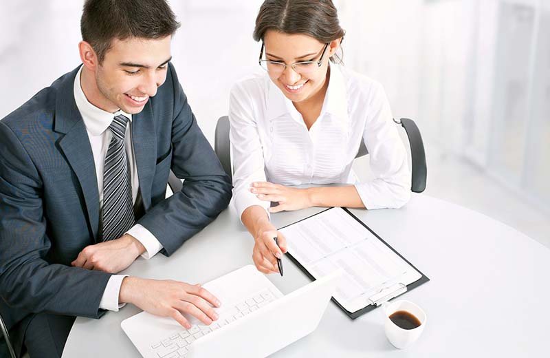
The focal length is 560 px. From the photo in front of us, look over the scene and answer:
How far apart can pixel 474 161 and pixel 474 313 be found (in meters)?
2.23

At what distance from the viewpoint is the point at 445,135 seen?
3488 millimetres

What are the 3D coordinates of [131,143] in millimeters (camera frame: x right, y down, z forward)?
(-403, -100, 1588)

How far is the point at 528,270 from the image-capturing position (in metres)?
1.43

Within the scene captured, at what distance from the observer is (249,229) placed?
1555 mm

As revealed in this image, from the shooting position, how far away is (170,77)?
166cm

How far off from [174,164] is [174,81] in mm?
258

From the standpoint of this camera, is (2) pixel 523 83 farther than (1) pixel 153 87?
Yes

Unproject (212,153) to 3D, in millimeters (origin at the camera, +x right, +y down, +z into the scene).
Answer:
(-195, -78, 1747)

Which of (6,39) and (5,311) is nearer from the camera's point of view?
(5,311)

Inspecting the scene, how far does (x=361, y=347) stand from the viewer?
123cm

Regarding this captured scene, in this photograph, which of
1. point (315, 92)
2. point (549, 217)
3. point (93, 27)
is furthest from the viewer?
point (549, 217)

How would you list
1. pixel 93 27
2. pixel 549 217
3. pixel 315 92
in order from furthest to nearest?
pixel 549 217 → pixel 315 92 → pixel 93 27

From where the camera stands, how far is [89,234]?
1556 mm

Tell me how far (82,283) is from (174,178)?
0.59 metres

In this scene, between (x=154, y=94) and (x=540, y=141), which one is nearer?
(x=154, y=94)

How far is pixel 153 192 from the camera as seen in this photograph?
172 centimetres

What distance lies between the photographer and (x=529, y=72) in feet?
9.72

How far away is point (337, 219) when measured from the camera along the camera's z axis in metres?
1.62

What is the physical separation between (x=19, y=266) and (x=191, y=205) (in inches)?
18.4

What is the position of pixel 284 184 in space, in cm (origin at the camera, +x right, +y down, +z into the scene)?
(3, 2, 189)

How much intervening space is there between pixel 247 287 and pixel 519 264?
2.31ft

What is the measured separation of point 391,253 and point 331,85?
556 mm
